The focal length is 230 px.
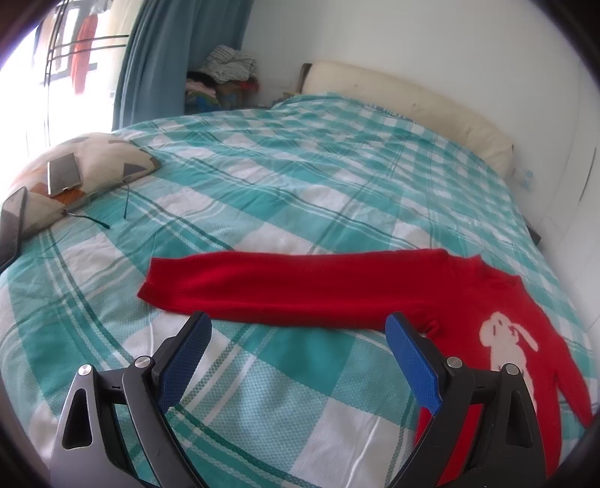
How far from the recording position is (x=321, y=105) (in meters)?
1.275

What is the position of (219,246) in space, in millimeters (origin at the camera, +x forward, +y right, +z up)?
(271, -94, 4)

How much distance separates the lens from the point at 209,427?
12.5cm

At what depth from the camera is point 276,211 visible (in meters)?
0.351

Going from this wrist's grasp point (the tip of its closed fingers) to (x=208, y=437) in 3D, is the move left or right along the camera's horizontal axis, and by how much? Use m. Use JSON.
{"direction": "left", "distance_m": 0.064}

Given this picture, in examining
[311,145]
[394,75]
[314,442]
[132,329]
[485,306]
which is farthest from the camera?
[394,75]

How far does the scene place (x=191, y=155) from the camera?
47.7cm

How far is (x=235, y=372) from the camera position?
0.546 feet

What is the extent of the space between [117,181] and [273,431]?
0.462 meters

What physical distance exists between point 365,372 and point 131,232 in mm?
322

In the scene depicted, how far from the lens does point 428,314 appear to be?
0.792 ft

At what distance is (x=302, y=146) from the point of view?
679 mm

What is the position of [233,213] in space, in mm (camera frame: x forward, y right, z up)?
(330, -94, 54)

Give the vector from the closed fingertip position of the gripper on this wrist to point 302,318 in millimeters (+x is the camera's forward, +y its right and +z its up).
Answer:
(81, 5, -30)

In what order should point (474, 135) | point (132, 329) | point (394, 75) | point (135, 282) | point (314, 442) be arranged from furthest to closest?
point (394, 75) → point (474, 135) → point (135, 282) → point (132, 329) → point (314, 442)

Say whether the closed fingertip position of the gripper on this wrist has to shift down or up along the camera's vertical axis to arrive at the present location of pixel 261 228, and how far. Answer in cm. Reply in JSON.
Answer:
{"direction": "up", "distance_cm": 6.4}

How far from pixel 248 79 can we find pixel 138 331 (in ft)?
7.081

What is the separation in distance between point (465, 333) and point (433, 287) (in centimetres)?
8.2

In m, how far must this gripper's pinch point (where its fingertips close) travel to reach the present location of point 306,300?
0.106

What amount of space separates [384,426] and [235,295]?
18.8cm

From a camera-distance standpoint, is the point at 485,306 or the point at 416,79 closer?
the point at 485,306

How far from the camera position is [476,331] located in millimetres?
229

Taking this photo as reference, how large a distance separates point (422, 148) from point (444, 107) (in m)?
0.469

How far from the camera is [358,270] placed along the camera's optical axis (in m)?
0.278

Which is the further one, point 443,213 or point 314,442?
point 443,213

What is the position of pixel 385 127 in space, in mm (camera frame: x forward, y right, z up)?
(1165, 520, 722)
